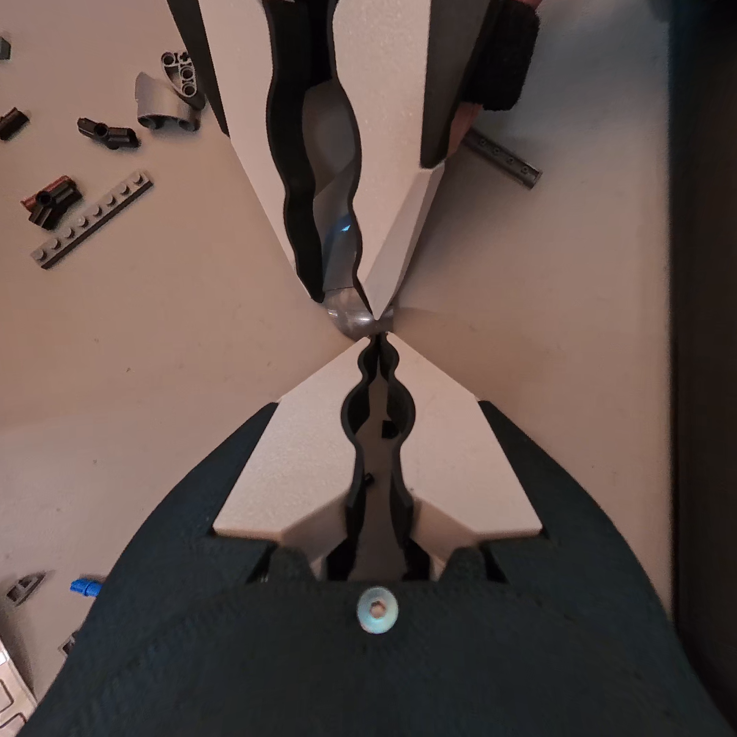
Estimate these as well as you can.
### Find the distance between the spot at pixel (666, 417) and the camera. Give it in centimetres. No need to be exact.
Roughly 15 cm from the viewpoint.

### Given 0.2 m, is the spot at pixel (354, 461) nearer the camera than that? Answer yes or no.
Yes

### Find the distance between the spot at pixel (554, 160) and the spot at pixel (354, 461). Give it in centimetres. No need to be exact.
18 cm

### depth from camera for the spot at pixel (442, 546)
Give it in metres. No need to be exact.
0.07 m.

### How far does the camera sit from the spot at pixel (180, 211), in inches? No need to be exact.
Around 7 in.

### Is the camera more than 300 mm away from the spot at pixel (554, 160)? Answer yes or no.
No

